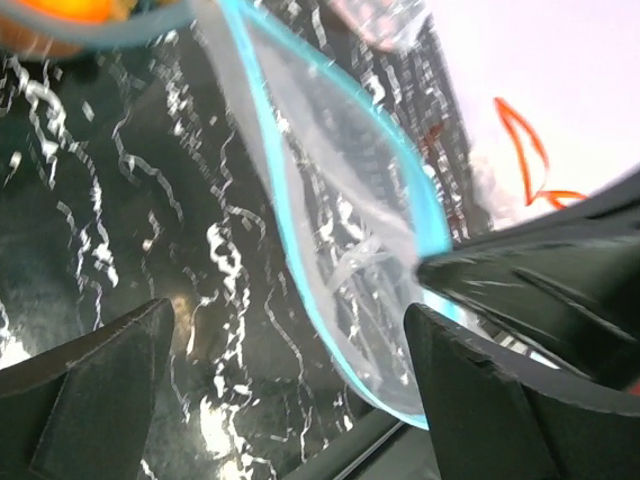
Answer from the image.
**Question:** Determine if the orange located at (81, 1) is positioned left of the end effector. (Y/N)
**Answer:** Y.

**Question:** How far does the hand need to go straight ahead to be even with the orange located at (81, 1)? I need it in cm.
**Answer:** Around 16.7cm forward.

